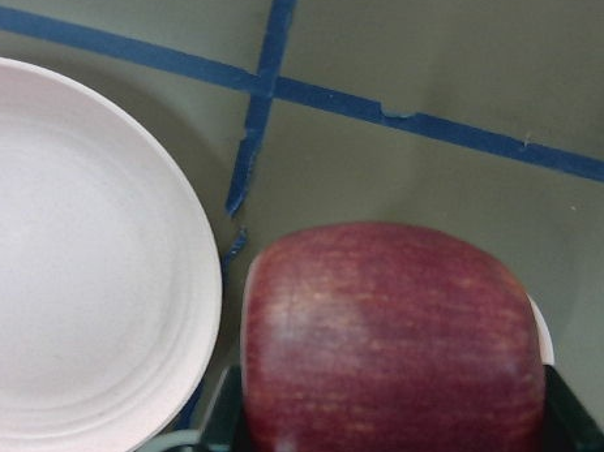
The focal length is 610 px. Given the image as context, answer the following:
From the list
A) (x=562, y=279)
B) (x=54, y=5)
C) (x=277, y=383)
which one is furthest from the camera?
(x=562, y=279)

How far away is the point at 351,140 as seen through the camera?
0.287 metres

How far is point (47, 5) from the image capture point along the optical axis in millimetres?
276

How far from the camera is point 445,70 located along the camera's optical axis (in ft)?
0.915

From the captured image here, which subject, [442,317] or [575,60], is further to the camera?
[575,60]

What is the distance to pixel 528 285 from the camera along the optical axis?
0.302 meters

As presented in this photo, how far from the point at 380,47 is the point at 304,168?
6.5 centimetres

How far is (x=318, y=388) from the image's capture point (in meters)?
0.118

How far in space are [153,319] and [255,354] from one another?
185 millimetres

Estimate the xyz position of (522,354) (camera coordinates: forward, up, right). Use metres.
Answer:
(0.126, -0.028, 0.047)

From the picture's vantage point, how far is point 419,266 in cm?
13.1

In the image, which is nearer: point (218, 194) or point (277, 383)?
point (277, 383)

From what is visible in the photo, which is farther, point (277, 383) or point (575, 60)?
point (575, 60)

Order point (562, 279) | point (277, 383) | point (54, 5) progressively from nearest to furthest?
point (277, 383) < point (54, 5) < point (562, 279)

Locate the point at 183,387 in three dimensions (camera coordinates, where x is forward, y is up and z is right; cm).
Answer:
(28.9, -7.6, -5.6)

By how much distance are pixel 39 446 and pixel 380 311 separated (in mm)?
251

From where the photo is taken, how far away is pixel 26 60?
0.281 m

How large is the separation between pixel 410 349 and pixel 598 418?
256mm

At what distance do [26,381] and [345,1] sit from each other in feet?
0.782

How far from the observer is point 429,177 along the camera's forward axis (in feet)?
0.951

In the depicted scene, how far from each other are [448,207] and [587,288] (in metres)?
0.086

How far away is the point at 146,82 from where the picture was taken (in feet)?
0.926

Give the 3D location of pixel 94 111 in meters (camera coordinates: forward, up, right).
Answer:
(0.263, 0.048, -0.086)
